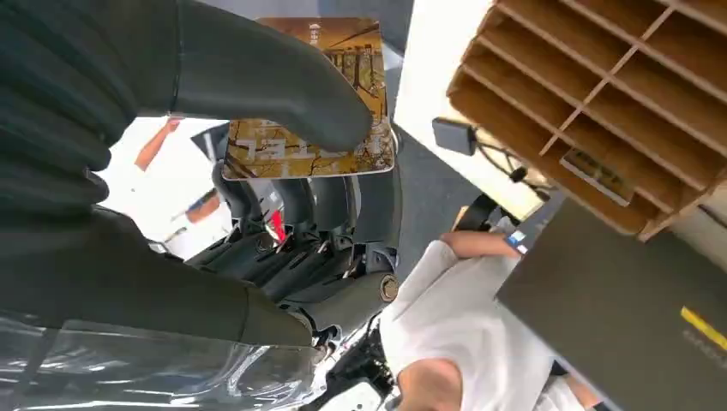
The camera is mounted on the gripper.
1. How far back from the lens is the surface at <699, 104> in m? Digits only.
0.258
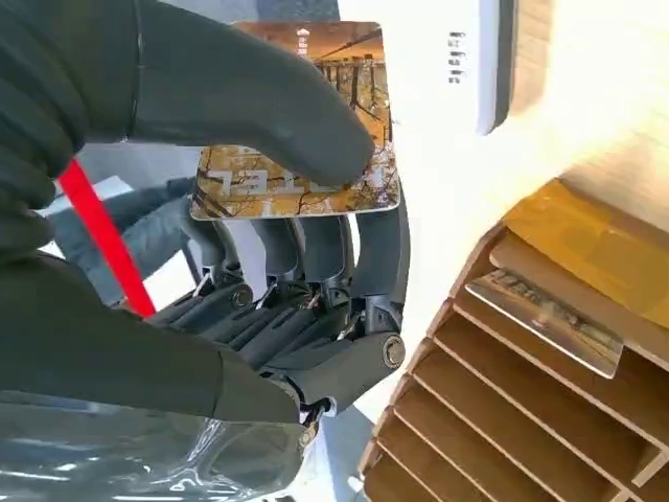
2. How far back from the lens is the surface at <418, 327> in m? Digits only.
0.429
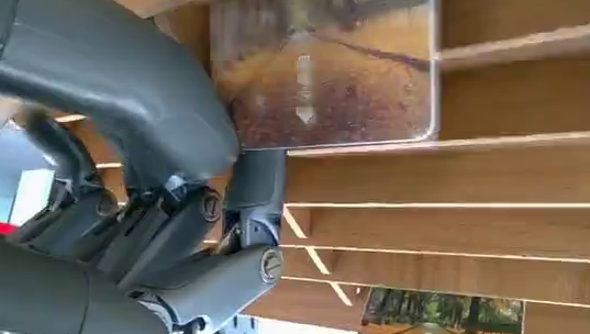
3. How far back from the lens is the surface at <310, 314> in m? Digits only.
0.235
